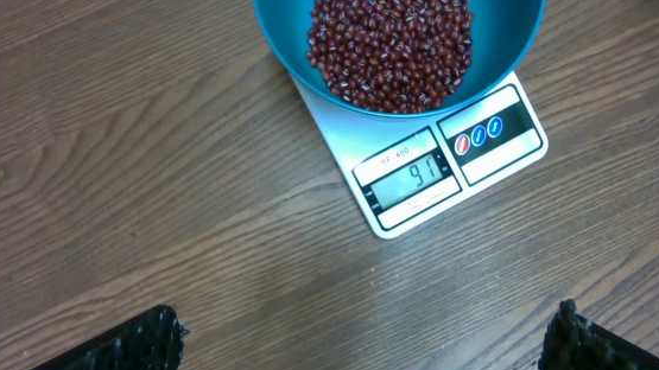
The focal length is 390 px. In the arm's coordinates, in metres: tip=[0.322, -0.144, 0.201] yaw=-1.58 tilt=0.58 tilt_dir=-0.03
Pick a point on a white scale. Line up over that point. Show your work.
White scale: pixel (445, 173)
Where the gripper would land: (365, 268)
Error right in the picture ≈ 0.060 m
Error up in the picture ≈ 0.073 m
Picture right, in the arm's axes = (cos(yaw), sin(yaw)) = (cos(-1.58), sin(-1.58)) = (-0.009, -1.000)
Picture up, in the arm's axes = (-sin(yaw), cos(yaw)) = (1.000, -0.009)
Move = error right · picture right + error up · picture up = 0.060 · (-0.009, -1.000) + 0.073 · (1.000, -0.009) = (0.072, -0.061) m
Target = tip + move = (0.322, -0.144) + (0.072, -0.061) = (0.394, -0.205) m
Length of the move = √(0.072² + (-0.061)²) = 0.094 m
Lined up to begin with (within 0.02 m)? 0.094 ≥ 0.02, so no
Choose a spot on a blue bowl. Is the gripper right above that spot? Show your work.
Blue bowl: pixel (397, 38)
Where the gripper would land: (365, 268)
Error right in the picture ≈ 0.021 m
Error up in the picture ≈ 0.160 m
Picture right, in the arm's axes = (cos(yaw), sin(yaw)) = (cos(-1.58), sin(-1.58)) = (-0.009, -1.000)
Picture up, in the arm's axes = (-sin(yaw), cos(yaw)) = (1.000, -0.009)
Move = error right · picture right + error up · picture up = 0.021 · (-0.009, -1.000) + 0.160 · (1.000, -0.009) = (0.160, -0.022) m
Target = tip + move = (0.322, -0.144) + (0.160, -0.022) = (0.482, -0.166) m
Length of the move = √(0.160² + (-0.022)²) = 0.162 m
Lined up (within 0.02 m)? 0.162 ≥ 0.02, so no
